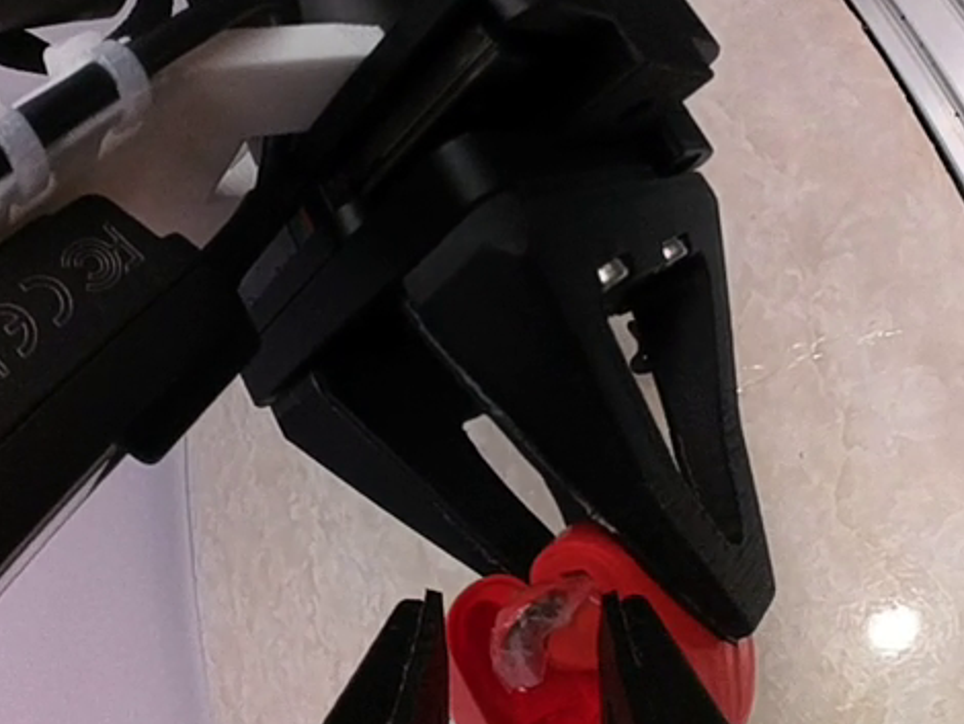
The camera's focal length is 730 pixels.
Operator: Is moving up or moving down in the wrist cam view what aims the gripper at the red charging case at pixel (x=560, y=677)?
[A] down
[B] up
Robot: A
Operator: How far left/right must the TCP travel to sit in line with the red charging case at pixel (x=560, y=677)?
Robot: Right 0.006 m
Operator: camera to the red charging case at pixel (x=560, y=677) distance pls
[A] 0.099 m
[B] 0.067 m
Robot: A
